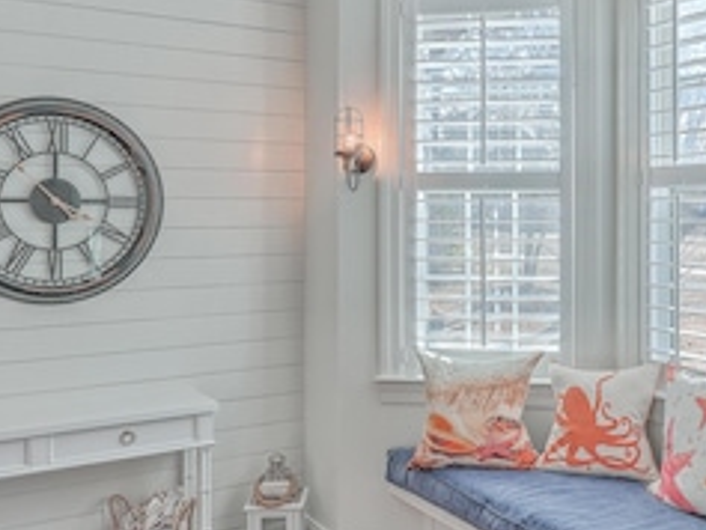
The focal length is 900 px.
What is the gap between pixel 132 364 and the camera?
3634 millimetres

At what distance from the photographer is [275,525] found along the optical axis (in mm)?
3651

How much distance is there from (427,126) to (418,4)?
476 millimetres

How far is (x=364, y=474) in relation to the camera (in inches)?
142

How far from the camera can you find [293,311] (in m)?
3.89

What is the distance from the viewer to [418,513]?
11.6 ft

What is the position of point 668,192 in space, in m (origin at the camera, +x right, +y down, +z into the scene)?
(1.10, -0.25, 3.01)

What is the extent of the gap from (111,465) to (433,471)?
122 centimetres

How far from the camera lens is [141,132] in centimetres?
359

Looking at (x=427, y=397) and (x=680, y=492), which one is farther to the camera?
(x=427, y=397)

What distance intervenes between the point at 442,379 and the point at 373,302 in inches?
17.9

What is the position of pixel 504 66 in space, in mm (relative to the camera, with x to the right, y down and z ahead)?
(581, -750, 3341)

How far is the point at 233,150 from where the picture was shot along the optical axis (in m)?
3.74

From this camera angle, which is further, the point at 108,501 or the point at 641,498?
the point at 108,501

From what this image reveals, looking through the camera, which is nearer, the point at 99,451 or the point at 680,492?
the point at 680,492

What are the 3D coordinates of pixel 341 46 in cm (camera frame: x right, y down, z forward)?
(-3, -86, 355)

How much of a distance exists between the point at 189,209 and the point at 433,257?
0.97 meters

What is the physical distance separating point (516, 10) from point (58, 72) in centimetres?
169

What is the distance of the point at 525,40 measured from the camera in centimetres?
330

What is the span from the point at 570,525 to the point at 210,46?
227 centimetres

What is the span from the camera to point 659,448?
3.02 meters
